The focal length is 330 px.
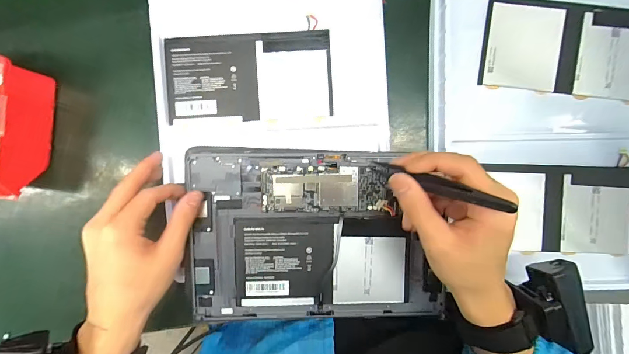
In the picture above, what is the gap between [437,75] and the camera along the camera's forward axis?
0.34m

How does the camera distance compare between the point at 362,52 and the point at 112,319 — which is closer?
the point at 112,319

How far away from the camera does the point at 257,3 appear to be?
34.6 centimetres

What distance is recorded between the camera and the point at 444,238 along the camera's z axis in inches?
9.66

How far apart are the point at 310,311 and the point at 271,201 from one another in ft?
0.40

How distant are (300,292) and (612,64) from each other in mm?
397

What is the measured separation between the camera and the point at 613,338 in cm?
48.7

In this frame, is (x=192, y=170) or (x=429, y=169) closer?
(x=429, y=169)

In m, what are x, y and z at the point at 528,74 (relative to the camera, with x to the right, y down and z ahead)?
(0.221, -0.106, 0.341)

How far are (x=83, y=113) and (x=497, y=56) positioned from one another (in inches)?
17.72

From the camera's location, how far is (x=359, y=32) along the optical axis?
34.7 cm

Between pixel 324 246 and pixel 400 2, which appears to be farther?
pixel 400 2

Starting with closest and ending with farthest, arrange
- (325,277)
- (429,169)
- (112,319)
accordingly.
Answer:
(429,169) < (112,319) < (325,277)

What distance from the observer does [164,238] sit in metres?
0.30

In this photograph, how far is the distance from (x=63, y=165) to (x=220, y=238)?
0.20m

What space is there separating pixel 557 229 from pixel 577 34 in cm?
20.3

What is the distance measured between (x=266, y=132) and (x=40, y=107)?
9.24 inches

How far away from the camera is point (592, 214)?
0.34 meters

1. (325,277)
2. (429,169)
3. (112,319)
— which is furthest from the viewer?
(325,277)

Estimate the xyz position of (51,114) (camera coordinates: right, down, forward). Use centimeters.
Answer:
(-28.6, -6.8, 36.0)

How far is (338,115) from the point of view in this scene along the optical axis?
1.161 feet

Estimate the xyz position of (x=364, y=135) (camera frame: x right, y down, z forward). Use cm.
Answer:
(5.3, -4.4, 34.7)

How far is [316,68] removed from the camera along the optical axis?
1.158 feet
